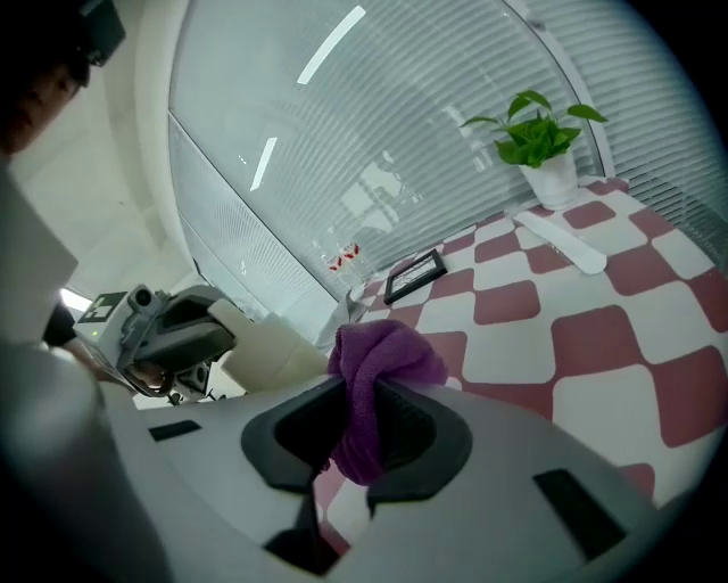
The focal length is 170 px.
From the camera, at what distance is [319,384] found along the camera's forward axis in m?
0.088

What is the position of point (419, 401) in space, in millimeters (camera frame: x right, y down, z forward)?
(25, 50, 65)

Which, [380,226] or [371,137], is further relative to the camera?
[380,226]

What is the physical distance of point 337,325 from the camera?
479 millimetres

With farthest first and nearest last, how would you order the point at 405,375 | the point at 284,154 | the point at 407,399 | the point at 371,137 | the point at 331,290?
the point at 331,290
the point at 284,154
the point at 371,137
the point at 405,375
the point at 407,399

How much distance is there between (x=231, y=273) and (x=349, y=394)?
6.239 feet

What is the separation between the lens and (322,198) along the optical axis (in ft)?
1.823

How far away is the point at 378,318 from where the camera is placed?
37.8 centimetres

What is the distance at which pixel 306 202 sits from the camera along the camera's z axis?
590 mm

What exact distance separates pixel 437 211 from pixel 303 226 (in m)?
0.520

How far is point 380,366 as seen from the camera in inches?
3.81

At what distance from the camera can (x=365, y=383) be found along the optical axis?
0.304ft

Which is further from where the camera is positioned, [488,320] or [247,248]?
[247,248]

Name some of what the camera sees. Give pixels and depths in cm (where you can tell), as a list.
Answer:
- bunched purple cloth (387, 354): 10.1 cm
- cream-coloured drink container (267, 356)
- potted plant (540, 142)
- pink-and-white checked table (603, 343)

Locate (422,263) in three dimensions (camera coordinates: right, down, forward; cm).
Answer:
(15.0, -5.9, 40.6)

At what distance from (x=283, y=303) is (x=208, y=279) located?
2.189 metres

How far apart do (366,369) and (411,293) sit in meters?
0.288

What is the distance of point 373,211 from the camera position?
514 millimetres
